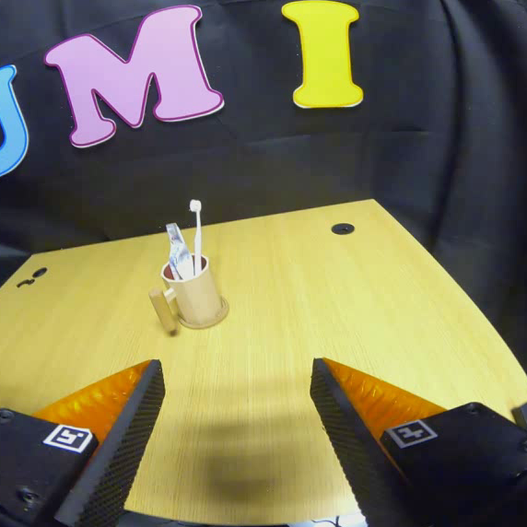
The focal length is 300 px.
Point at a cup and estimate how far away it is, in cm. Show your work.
Pixel: (204, 309)
Opposite edges: (154, 309), (214, 283)
Span in pixels = sqrt((214 - 154)**2 + (309 - 283)**2) = 65 px
Physical span ~ 9.9 cm
Distance from the camera = focal length * physical span / span in pixels = 300 * 9.9 / 65 = 45.7 cm
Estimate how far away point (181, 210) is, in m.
0.758
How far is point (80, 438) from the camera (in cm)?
6.5
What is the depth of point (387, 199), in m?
0.711
